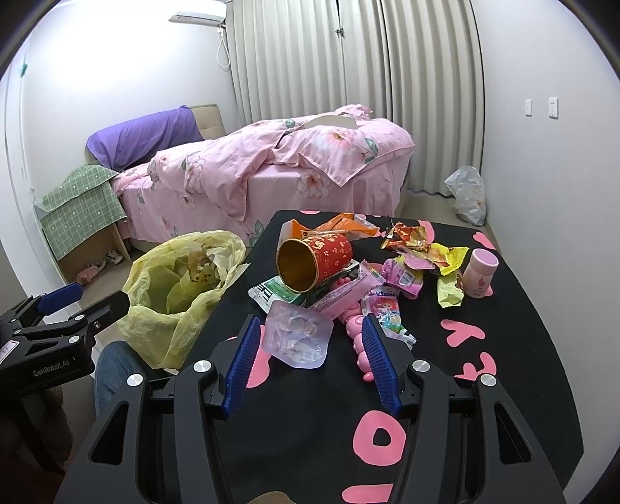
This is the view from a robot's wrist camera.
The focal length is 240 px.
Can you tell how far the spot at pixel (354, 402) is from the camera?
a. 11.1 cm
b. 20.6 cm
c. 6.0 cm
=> b.
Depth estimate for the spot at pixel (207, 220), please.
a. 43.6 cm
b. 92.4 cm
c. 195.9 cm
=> b.
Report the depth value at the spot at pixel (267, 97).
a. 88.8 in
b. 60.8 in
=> a.
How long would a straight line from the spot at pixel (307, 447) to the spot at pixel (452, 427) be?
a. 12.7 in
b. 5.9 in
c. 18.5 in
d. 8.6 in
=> b.
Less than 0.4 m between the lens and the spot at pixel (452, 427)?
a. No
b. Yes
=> b.
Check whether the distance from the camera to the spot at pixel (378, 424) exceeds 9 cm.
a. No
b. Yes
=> b.
